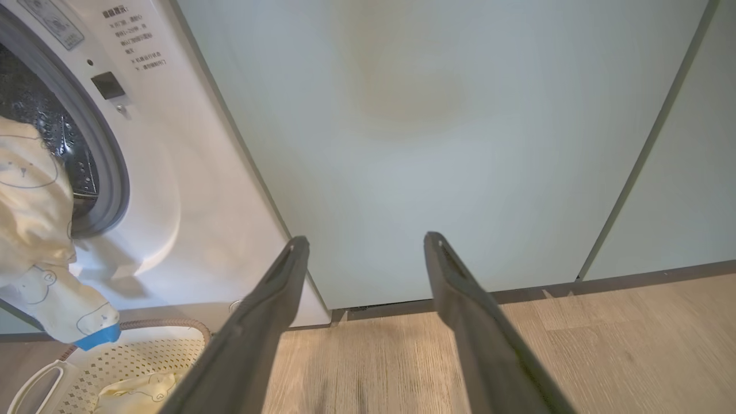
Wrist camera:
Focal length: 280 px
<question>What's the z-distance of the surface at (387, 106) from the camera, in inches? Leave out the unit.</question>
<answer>10.1</answer>
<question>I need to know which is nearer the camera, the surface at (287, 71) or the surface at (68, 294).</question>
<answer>surface at (287, 71)</answer>
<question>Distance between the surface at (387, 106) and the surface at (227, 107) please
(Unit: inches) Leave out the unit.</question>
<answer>5.8</answer>
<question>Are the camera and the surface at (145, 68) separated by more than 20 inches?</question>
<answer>no</answer>
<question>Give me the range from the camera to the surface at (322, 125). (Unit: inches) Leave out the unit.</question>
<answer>10.5</answer>
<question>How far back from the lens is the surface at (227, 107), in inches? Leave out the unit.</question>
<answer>10.0</answer>
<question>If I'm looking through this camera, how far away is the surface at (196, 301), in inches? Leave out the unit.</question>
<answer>18.5</answer>
